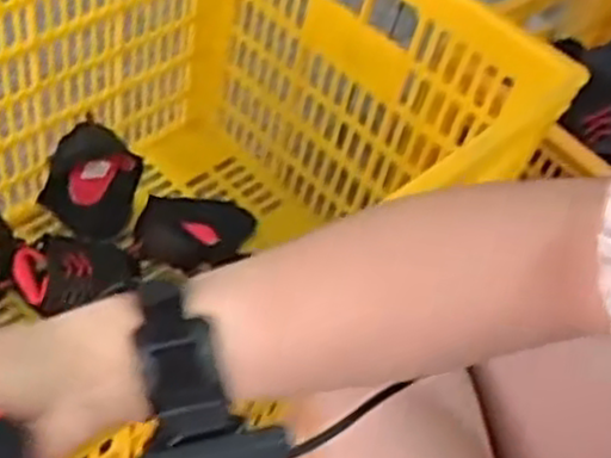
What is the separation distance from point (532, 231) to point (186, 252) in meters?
0.708

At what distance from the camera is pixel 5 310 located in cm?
98.1

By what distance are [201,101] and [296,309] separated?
2.806 feet

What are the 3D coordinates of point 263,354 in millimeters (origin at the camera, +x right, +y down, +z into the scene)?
(-18, 54, 373)

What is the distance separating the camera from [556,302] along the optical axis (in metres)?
0.373

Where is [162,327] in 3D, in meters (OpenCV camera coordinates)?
(-0.059, 0.041, 0.359)

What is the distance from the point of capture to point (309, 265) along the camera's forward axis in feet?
1.218

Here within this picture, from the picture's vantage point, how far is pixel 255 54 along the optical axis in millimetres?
1104

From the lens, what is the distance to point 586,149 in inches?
34.22

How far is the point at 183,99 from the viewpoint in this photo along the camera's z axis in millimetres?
1178

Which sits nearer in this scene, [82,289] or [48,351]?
[48,351]

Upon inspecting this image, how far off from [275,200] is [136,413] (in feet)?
2.607

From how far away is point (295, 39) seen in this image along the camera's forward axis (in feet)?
3.371

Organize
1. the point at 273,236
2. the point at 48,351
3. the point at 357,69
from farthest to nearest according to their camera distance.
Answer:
the point at 273,236 > the point at 357,69 > the point at 48,351

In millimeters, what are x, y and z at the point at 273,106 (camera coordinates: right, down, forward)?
(-41, -157, 1127)

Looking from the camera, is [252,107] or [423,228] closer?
[423,228]

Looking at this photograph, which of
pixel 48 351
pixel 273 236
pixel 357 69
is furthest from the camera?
pixel 273 236

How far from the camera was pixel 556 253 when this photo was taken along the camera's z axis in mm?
365

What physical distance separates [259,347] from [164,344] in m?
0.042

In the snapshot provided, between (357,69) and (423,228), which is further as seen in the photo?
(357,69)

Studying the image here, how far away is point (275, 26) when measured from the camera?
1048mm

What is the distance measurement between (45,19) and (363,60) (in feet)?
1.120

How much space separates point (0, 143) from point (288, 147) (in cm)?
36.3
